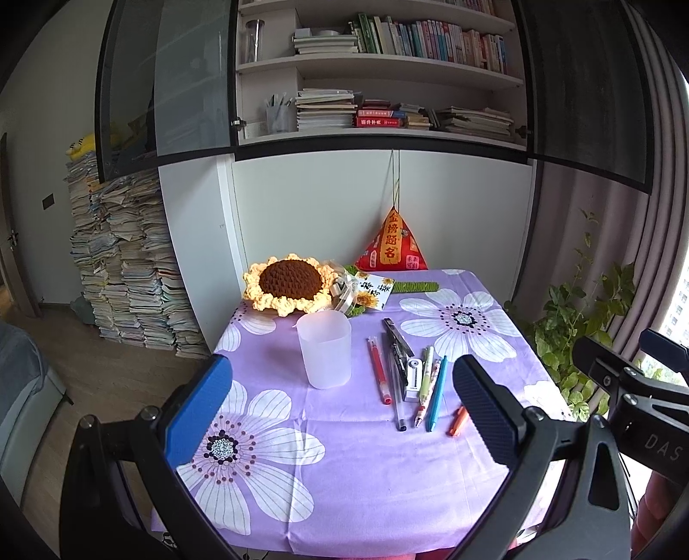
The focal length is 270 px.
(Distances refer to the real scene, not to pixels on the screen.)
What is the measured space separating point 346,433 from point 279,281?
0.320 meters

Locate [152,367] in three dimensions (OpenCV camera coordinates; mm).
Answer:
(-965, 430, 1004)

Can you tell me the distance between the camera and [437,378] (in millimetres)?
366

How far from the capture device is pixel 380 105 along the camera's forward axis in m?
0.788

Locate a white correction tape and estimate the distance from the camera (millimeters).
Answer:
[414,379], 357 millimeters

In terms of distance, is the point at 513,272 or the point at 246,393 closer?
the point at 246,393

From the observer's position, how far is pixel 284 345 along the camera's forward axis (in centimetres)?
45.1

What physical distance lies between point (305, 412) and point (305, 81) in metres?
1.121

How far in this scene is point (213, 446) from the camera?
0.267 metres

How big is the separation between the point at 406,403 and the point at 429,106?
1105 millimetres

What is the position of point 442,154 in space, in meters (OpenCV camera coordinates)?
(0.304, -0.397, 0.723)

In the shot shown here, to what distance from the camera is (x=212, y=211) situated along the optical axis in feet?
2.389

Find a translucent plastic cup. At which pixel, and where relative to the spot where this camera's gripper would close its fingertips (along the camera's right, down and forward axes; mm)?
[325, 349], offset (-25, 51, 194)

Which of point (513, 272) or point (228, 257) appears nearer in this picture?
point (228, 257)

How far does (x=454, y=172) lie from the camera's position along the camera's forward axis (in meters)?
0.749

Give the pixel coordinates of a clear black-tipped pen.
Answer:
(397, 396)

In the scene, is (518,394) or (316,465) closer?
(316,465)

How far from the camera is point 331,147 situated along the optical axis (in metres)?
0.729

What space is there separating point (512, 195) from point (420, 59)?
56.7cm

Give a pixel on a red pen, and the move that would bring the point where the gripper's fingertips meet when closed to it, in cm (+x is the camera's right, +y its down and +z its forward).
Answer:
[379,371], offset (5.2, 10.3, 25.7)

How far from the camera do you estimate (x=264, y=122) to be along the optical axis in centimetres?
73.0

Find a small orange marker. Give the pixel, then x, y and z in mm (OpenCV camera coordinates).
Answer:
(457, 421), at (148, 185, 291)

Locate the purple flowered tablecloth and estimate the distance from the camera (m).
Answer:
(353,465), 0.257 m
